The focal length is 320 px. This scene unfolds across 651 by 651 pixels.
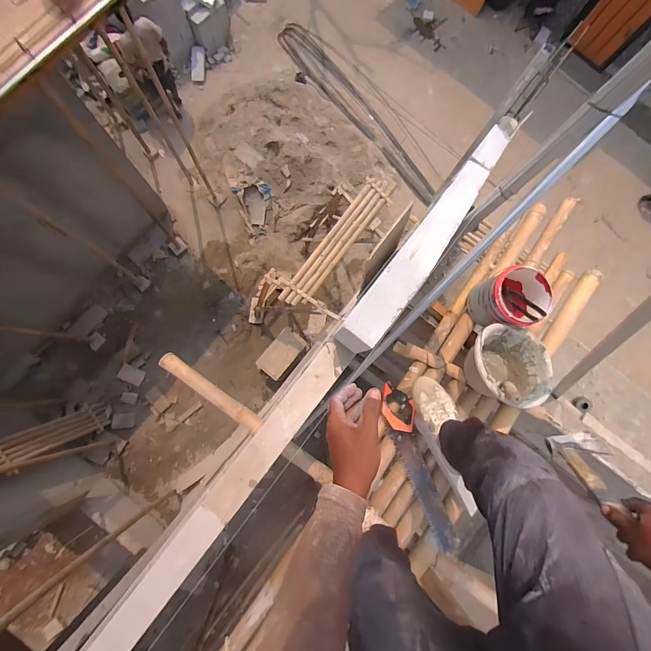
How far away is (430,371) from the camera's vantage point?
1.146 m

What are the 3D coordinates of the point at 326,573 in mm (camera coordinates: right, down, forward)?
(1, 266, 346)

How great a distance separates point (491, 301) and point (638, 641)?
2.726 feet

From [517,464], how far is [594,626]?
17.9 centimetres

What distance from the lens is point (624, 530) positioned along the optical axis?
461 millimetres

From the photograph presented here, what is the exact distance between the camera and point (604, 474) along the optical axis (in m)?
1.192

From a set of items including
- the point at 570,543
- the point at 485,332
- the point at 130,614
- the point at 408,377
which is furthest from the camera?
the point at 408,377

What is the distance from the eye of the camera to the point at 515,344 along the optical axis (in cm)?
105.9

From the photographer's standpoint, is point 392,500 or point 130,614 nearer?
point 130,614

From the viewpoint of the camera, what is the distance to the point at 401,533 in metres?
1.049

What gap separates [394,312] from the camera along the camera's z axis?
625 millimetres

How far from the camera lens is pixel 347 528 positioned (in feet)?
1.207

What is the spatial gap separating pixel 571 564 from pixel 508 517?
3.17 inches

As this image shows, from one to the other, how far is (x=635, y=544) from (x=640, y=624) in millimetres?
132

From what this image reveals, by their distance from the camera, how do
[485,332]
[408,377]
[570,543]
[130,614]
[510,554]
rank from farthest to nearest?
1. [408,377]
2. [485,332]
3. [130,614]
4. [510,554]
5. [570,543]

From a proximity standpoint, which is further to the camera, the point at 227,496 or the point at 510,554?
the point at 227,496

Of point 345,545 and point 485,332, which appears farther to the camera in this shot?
point 485,332

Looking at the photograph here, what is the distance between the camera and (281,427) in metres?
0.769

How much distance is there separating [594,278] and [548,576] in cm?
118.6

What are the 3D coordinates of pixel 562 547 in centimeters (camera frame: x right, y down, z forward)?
(29.1, 27.2, 39.6)

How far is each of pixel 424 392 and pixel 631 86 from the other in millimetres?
721

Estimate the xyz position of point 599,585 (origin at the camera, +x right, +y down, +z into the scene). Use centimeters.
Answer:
(31.3, 29.7, 36.8)

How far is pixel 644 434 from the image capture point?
1773mm
